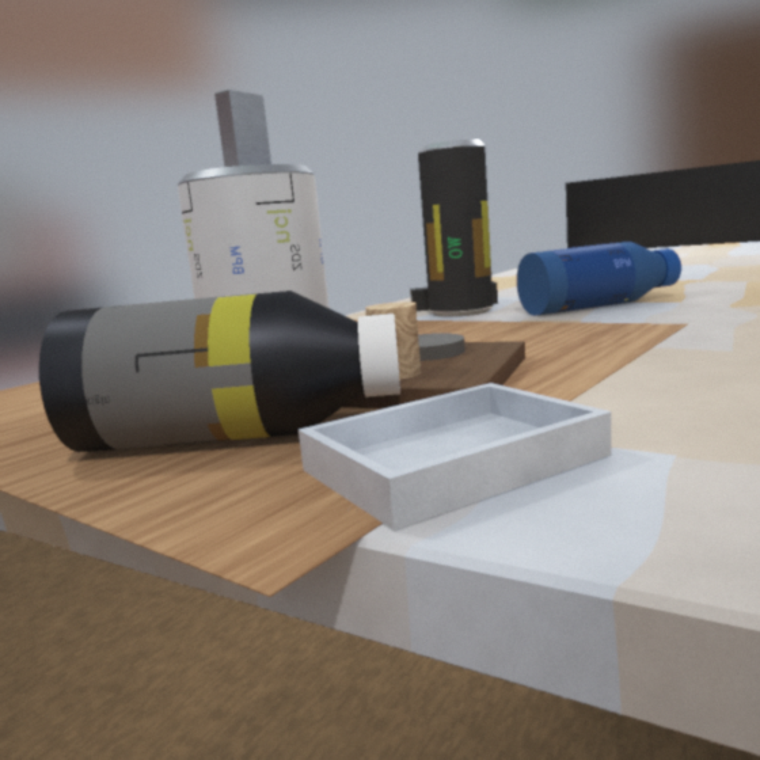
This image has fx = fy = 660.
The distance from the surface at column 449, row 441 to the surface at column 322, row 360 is 52 millimetres.
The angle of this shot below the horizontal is 13°.
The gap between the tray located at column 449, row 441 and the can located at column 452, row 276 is 283 millimetres.
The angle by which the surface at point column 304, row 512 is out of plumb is 90°.
